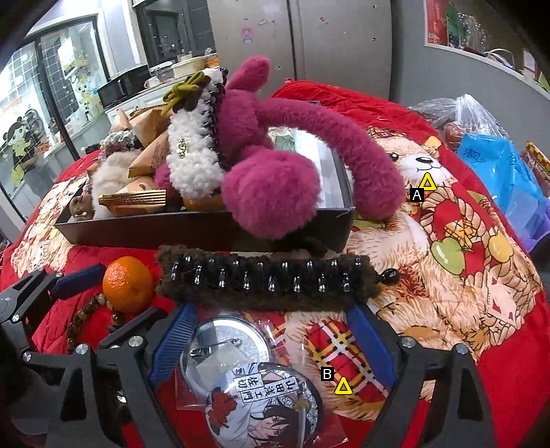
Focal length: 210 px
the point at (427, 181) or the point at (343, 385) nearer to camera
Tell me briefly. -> The point at (343, 385) is closest.
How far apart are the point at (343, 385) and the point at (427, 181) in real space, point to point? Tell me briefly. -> It's about 176 millimeters.
